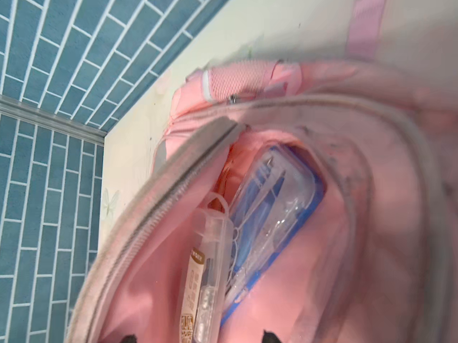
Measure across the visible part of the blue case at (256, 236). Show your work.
Real size ≈ 4.4 cm
Edges: (229, 215), (279, 253)
Size in pixels = √((279 − 229)² + (253 − 215)²) = 63 px
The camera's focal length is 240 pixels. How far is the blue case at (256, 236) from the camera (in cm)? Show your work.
Depth = focal length × real size ÷ size in pixels = 240 × 4.4 ÷ 63 = 16.8 cm
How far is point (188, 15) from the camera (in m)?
0.43
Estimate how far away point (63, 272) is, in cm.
65.2
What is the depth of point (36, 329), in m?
0.59
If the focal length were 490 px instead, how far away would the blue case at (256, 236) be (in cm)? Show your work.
Depth = focal length × real size ÷ size in pixels = 490 × 4.4 ÷ 63 = 34.2 cm
